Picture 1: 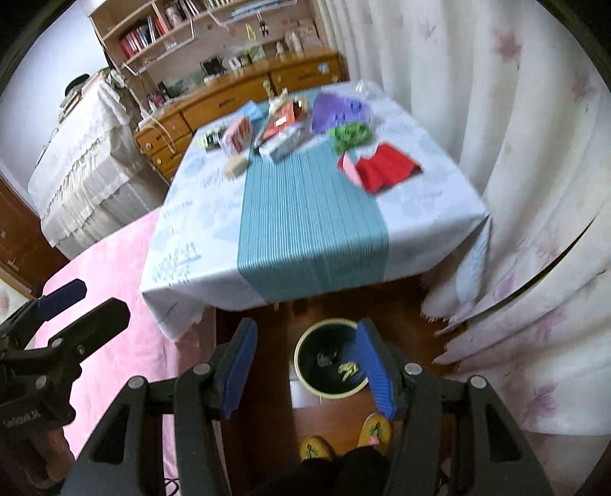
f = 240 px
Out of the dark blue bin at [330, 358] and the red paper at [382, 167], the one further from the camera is the dark blue bin.
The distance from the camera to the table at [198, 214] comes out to 0.437 metres.
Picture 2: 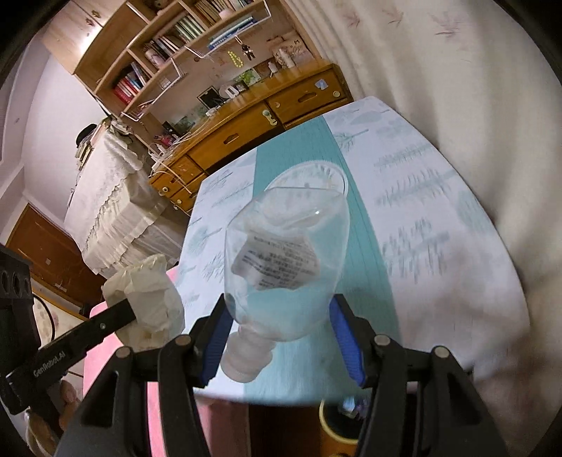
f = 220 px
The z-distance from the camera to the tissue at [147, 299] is 0.136 metres.
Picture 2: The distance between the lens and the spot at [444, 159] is 0.285 metres.
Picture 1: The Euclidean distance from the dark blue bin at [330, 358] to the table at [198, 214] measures 0.692 metres.
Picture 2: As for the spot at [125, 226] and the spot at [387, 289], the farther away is the spot at [125, 226].
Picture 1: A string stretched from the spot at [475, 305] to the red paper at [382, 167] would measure 0.397 metres.
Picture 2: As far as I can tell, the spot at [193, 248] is 0.533 metres from the camera.
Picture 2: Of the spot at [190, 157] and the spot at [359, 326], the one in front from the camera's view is the spot at [359, 326].
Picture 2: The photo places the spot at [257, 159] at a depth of 0.595 metres.
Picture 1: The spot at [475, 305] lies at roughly 0.453 metres from the camera.
